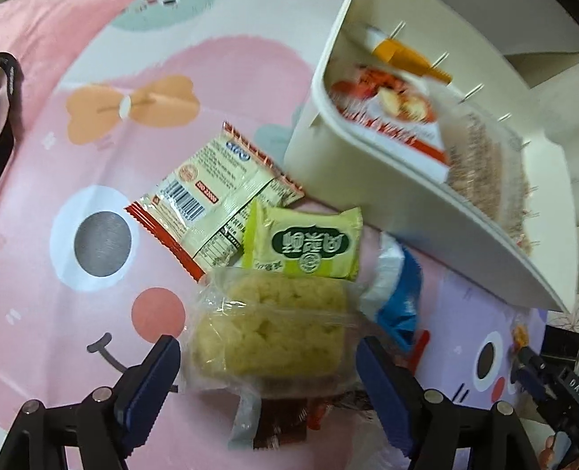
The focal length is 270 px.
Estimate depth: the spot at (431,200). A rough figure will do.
4in

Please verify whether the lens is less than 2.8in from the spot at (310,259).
no

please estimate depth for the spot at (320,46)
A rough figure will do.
8in

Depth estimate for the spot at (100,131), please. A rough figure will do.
6in

